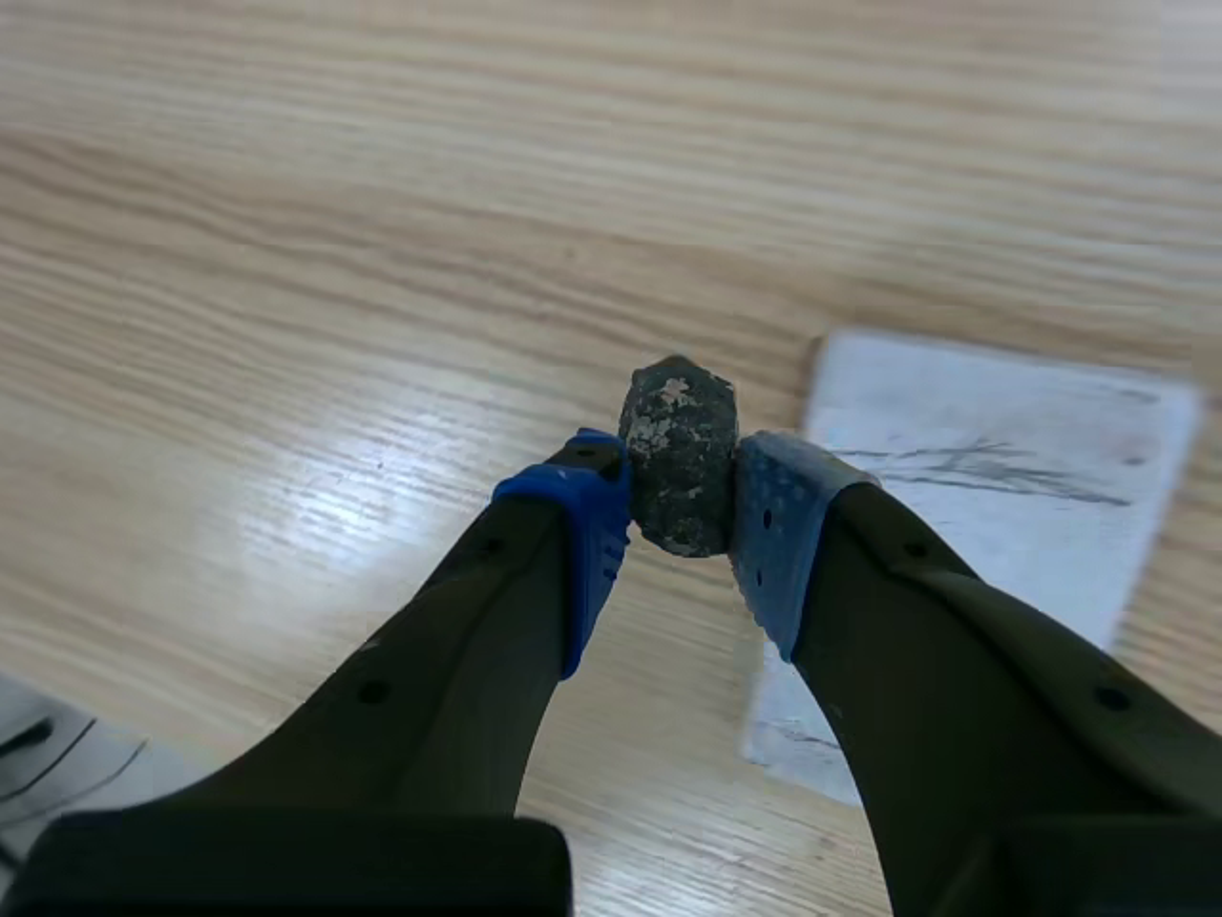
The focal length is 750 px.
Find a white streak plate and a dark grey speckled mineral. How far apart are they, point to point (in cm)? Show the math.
White streak plate: pixel (976, 512), depth: about 13.6 cm
Dark grey speckled mineral: pixel (680, 451), depth: about 13.8 cm
Difference in the image plane: about 5.5 cm
Depth difference = 13.8 - 13.6 = 0.2 cm
Distance = sqrt(difference in the image plane^2 + depth difference^2) = sqrt(5.5^2 + 0.2^2) = 5.5 cm
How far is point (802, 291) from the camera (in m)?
0.149
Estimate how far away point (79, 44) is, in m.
0.195
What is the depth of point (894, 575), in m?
0.097
